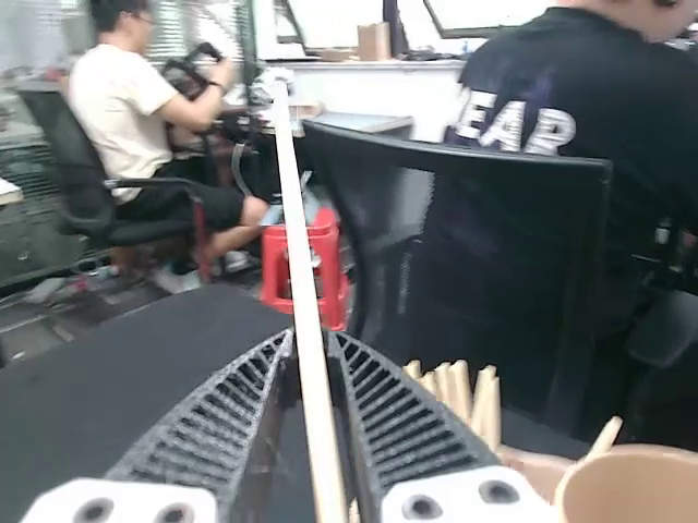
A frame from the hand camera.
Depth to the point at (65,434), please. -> Maybe 421 millimetres.
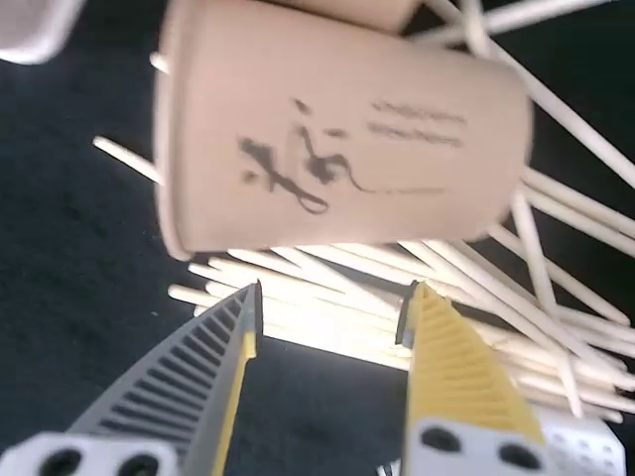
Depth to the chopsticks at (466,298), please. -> Maybe 186 millimetres.
